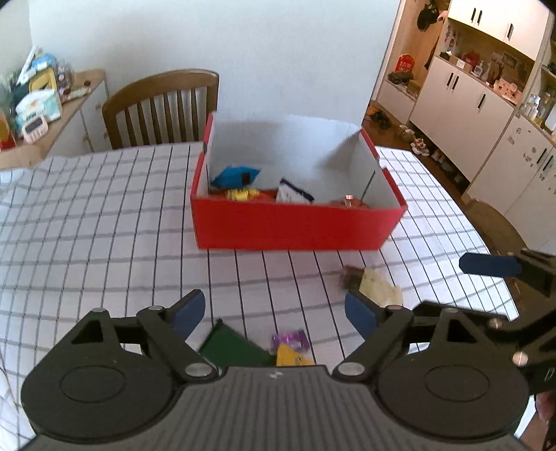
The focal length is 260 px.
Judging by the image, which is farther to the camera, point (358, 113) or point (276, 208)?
point (358, 113)

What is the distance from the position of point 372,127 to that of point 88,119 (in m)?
2.49

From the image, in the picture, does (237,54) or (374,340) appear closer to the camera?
(374,340)

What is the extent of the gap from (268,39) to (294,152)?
0.75 m

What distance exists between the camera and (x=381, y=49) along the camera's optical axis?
958 millimetres

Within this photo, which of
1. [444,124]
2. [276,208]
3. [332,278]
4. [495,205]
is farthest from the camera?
[444,124]

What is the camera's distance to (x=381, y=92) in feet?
8.44

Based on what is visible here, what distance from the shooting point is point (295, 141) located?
46.0cm

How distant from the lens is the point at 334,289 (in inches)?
13.65

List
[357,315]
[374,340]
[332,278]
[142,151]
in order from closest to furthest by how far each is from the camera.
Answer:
[374,340]
[357,315]
[332,278]
[142,151]

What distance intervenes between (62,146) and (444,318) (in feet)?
2.68

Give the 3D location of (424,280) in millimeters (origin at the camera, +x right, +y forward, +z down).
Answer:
(248, 375, 83)

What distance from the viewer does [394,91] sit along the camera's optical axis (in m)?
2.36

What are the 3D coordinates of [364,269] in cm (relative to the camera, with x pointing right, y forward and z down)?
(12.6, 34.8, 5.4)

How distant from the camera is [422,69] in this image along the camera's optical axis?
2123 mm

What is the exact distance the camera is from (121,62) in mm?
752

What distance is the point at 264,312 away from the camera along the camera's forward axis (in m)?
0.31

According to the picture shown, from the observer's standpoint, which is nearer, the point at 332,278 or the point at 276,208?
the point at 276,208

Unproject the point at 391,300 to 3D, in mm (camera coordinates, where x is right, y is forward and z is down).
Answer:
(147, 298, 89)

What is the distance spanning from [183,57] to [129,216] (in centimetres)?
83.1

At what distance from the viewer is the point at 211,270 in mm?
341

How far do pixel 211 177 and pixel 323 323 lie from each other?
0.30 m

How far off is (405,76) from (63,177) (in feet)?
10.27
